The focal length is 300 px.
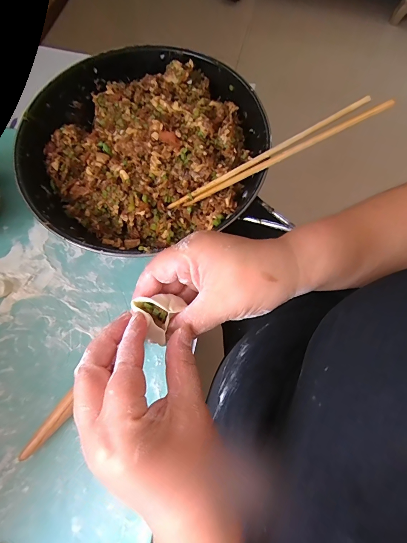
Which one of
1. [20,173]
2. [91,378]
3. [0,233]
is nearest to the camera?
[91,378]

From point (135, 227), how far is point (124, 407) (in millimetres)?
268

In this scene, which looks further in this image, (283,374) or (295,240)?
(283,374)

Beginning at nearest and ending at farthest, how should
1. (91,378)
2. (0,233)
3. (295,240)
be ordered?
(91,378) < (295,240) < (0,233)

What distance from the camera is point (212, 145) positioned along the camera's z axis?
1.271ft

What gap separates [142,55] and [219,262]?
398mm

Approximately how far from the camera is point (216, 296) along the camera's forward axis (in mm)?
199

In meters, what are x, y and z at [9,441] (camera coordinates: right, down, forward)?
(-0.216, 0.189, 0.336)

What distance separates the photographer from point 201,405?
174 mm

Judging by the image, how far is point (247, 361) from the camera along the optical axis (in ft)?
1.115

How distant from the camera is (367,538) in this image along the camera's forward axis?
130 millimetres

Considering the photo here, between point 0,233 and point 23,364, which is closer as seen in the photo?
point 23,364

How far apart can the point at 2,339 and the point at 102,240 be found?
0.175m

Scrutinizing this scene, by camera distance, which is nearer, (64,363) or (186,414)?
(186,414)

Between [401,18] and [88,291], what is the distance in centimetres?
210.2

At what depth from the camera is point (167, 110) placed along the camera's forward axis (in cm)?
40.2

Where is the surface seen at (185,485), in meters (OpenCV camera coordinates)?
(-0.009, 0.107, 0.151)

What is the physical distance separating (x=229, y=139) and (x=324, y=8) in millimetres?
1849

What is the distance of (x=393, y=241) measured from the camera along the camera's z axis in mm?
242

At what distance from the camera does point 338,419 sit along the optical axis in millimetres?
169

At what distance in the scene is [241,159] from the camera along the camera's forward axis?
0.401 meters

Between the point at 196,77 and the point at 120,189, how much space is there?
0.200 metres

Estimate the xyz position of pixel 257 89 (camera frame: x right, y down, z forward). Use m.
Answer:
(0.412, -1.382, 2.285)
